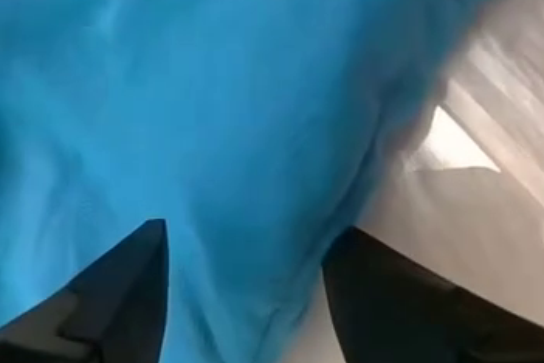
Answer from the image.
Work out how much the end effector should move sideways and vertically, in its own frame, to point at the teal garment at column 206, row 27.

Move the gripper 8 millimetres to the left and 41 millimetres up.

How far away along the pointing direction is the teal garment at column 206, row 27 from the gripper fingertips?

The teal garment at column 206, row 27 is 50 millimetres ahead.

